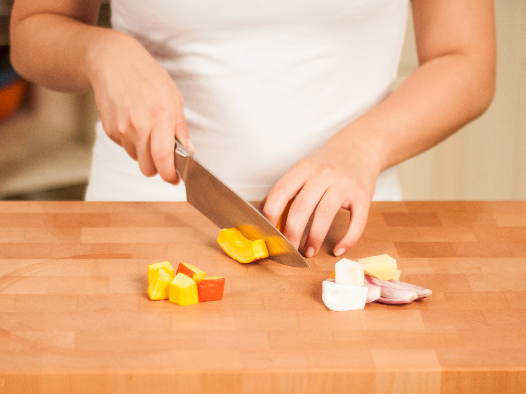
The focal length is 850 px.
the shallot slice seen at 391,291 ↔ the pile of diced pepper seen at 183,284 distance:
21.9 centimeters.
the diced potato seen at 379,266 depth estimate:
93.2 centimeters.
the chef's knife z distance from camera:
99.0 centimeters.
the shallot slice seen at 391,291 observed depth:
90.1 centimeters.
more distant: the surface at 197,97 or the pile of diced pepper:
The surface at 197,97.
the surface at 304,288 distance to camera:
93.0 centimeters.
